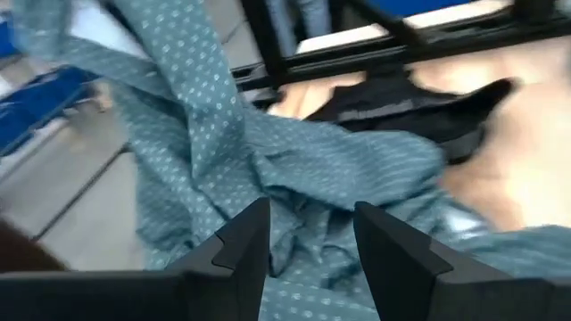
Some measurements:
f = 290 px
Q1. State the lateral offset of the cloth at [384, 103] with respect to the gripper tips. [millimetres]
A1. 100 mm to the right

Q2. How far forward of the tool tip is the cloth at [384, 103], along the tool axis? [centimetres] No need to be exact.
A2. 24 cm

